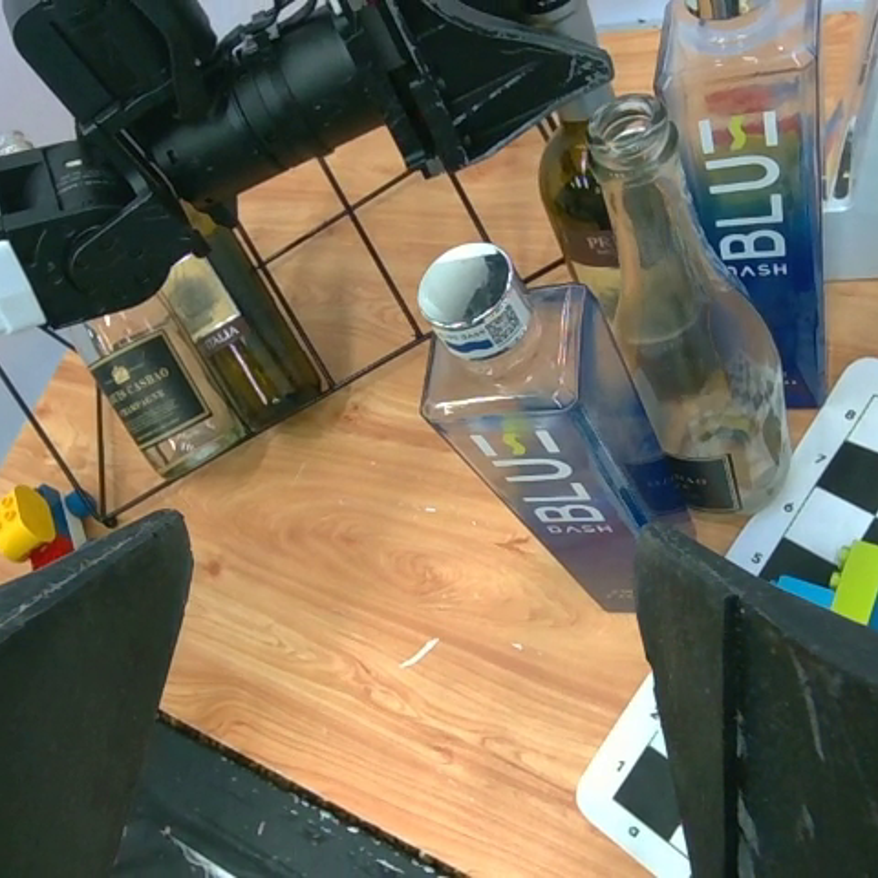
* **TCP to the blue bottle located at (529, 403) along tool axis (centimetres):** 9.7
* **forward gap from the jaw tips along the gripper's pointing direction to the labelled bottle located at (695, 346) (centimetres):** 17.4
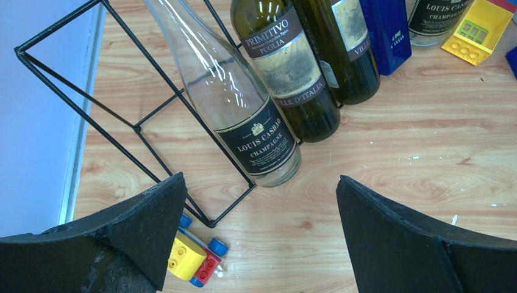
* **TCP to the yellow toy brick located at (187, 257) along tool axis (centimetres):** 0.9
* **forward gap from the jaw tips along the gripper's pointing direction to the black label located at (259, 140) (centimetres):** 11.4
